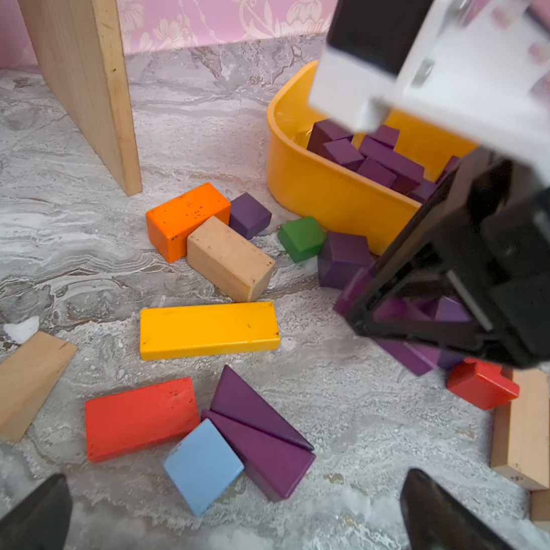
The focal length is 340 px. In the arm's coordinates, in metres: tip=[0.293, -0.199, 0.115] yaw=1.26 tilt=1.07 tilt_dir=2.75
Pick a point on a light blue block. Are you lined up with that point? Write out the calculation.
Light blue block: at (202, 466)
Where the gripper would land if it went straight down: (215, 507)
Error right in the image: about -0.007 m
Error up in the image: about 0.016 m
Image right, in the arm's axes = (cos(yaw), sin(yaw)) = (cos(1.26), sin(1.26)) = (0.306, 0.952)
Image up, in the arm's axes = (-sin(yaw), cos(yaw)) = (-0.952, 0.306)
Move = error right * image right + error up * image up = -0.007 * (0.306, 0.952) + 0.016 * (-0.952, 0.306) = (-0.017, -0.002) m
New position = tip + move = (0.293, -0.199) + (-0.017, -0.002) = (0.276, -0.201) m
Length of the move = sqrt((-0.017)^2 + (-0.002)^2) = 0.017 m
Lined up (within 0.02 m)? 0.017 < 0.02, so yes
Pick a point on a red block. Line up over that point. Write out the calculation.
Red block: at (141, 417)
Where the gripper would land if it went straight down: (215, 507)
Error right in the image: about -0.042 m
Error up in the image: about 0.041 m
Image right, in the arm's axes = (cos(yaw), sin(yaw)) = (cos(1.26), sin(1.26)) = (0.306, 0.952)
Image up, in the arm's axes = (-sin(yaw), cos(yaw)) = (-0.952, 0.306)
Move = error right * image right + error up * image up = -0.042 * (0.306, 0.952) + 0.041 * (-0.952, 0.306) = (-0.052, -0.027) m
New position = tip + move = (0.293, -0.199) + (-0.052, -0.027) = (0.241, -0.226) m
Length of the move = sqrt((-0.052)^2 + (-0.027)^2) = 0.059 m
Lined up before moving (within 0.02 m)? 0.059 >= 0.02, so no
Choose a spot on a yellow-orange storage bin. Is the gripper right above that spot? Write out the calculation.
Yellow-orange storage bin: at (323, 193)
Where the gripper would land if it went straight down: (215, 507)
Error right in the image: about 0.076 m
Error up in the image: about 0.196 m
Image right, in the arm's axes = (cos(yaw), sin(yaw)) = (cos(1.26), sin(1.26)) = (0.306, 0.952)
Image up, in the arm's axes = (-sin(yaw), cos(yaw)) = (-0.952, 0.306)
Move = error right * image right + error up * image up = 0.076 * (0.306, 0.952) + 0.196 * (-0.952, 0.306) = (-0.163, 0.132) m
New position = tip + move = (0.293, -0.199) + (-0.163, 0.132) = (0.130, -0.067) m
Length of the move = sqrt((-0.163)^2 + 0.132^2) = 0.210 m
Lined up (within 0.02 m)? 0.210 >= 0.02, so no
